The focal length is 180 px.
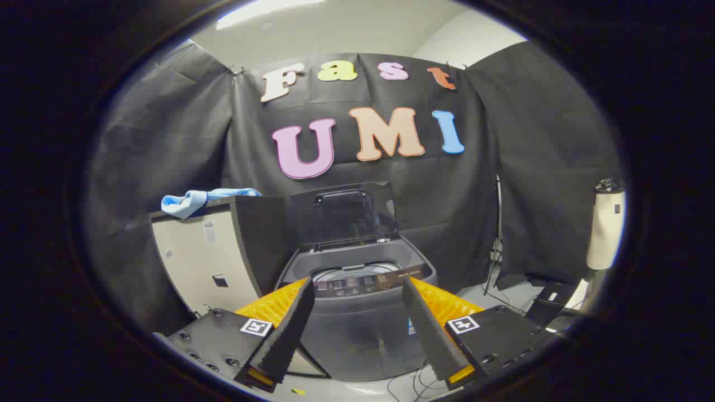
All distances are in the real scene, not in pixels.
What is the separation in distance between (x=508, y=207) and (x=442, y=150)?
59.6 cm

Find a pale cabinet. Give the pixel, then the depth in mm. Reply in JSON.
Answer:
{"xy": [215, 251], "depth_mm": 271}

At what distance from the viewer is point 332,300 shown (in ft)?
0.973

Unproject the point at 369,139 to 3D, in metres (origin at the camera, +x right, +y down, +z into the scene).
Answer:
(0.036, -0.344, 0.744)

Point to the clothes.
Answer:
(195, 201)

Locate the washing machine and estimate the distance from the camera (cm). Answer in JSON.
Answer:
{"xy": [357, 312], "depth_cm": 30.2}

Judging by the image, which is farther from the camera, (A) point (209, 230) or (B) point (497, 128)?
(B) point (497, 128)

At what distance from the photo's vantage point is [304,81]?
28.15 inches

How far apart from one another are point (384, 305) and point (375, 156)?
2.141 feet

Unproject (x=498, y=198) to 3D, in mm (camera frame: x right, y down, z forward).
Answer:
(817, -70, 865)

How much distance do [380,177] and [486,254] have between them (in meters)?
0.863

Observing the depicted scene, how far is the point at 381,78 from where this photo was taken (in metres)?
0.746

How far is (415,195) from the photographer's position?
798 millimetres

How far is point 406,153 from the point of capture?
30.22 inches

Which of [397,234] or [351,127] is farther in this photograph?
[351,127]

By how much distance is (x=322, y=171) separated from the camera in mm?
755

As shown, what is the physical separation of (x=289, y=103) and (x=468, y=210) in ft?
3.636

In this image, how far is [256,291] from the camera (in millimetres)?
289

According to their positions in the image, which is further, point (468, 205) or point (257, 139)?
point (468, 205)

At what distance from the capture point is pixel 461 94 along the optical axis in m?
0.785
